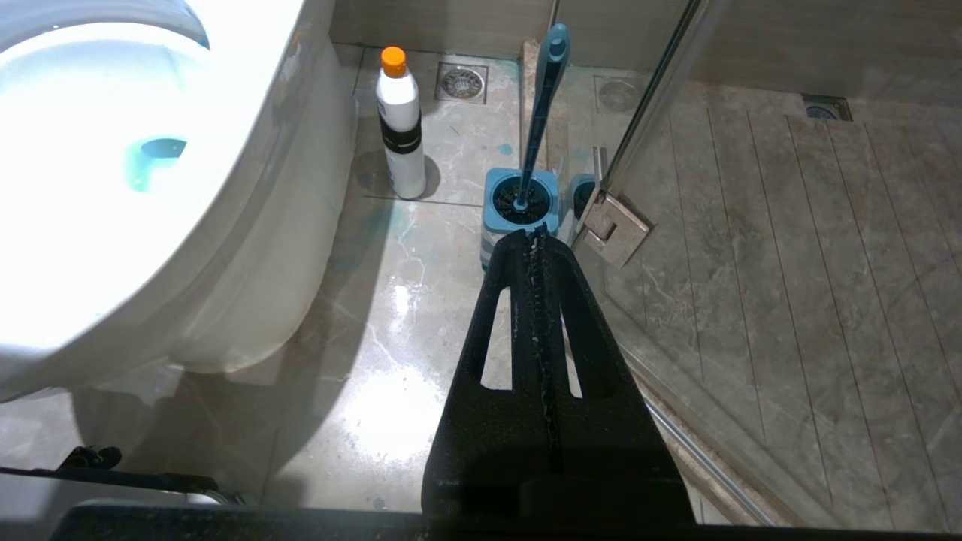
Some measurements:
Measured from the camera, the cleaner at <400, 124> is 681 millimeters away.
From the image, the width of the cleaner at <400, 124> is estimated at 58 millimeters.
